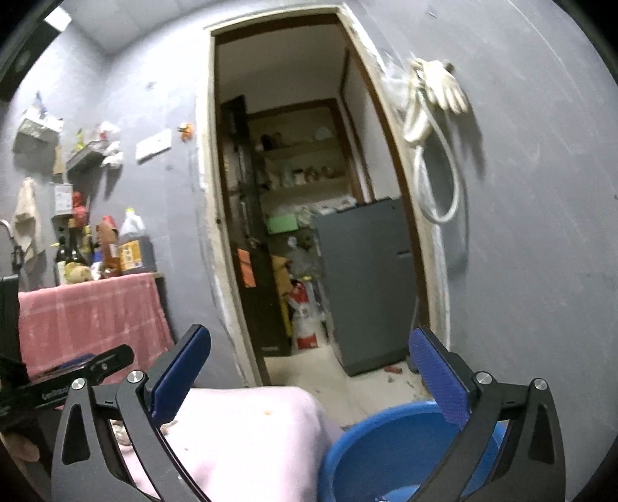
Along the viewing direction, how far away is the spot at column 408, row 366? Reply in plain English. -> Measured from the camera, the spot at column 408, row 366 is 108.1cm away.
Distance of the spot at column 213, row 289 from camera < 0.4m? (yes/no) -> No.
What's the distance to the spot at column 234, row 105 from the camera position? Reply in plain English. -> The spot at column 234, row 105 sits 154.9cm from the camera.
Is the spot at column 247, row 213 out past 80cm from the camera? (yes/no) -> Yes.
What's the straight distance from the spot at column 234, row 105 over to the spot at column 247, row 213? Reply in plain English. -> The actual distance between the spot at column 234, row 105 and the spot at column 247, row 213 is close to 92.3cm.
